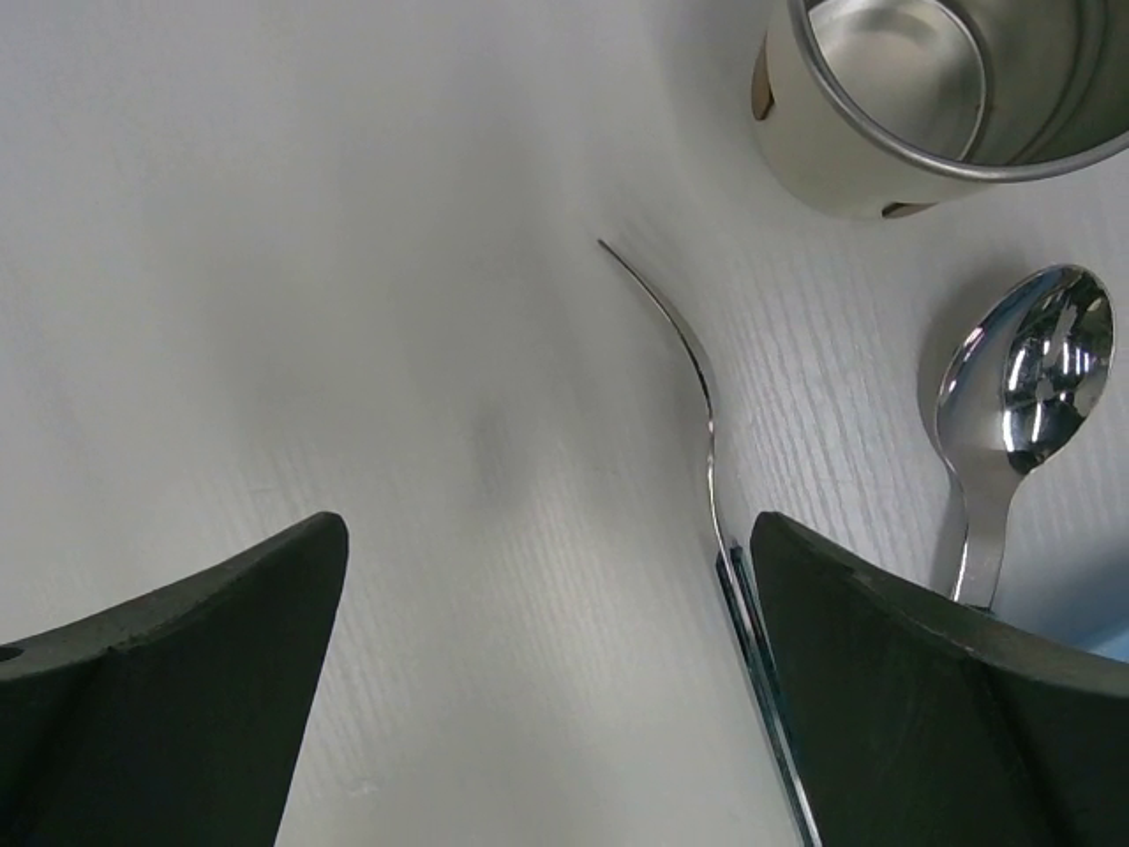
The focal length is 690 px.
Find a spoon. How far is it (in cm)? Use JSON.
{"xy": [1025, 378], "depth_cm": 17.9}
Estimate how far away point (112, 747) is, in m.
0.071
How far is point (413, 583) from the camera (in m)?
0.230
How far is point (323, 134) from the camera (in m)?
0.212
